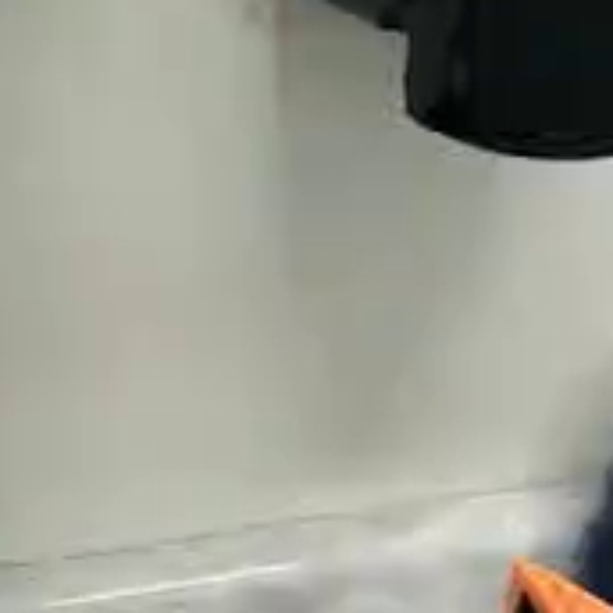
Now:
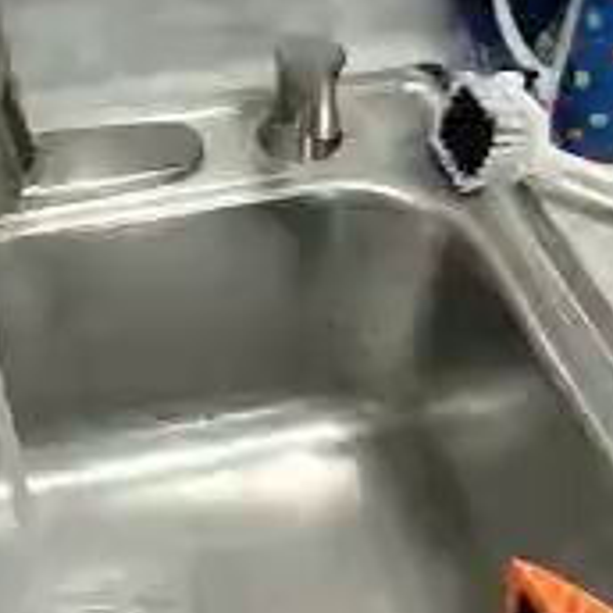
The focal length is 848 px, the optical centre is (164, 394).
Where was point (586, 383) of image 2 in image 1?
out of view
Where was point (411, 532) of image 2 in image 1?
out of view
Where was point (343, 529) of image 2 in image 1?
out of view
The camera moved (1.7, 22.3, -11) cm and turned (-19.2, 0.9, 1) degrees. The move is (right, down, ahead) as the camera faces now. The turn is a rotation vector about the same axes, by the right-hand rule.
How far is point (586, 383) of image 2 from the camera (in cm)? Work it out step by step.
Same point in image 1: out of view, so can't triangulate
Estimated depth ≈ 42.6 cm
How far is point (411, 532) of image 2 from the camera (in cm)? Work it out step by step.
Same point in image 1: out of view, so can't triangulate
Estimated depth ≈ 57.5 cm
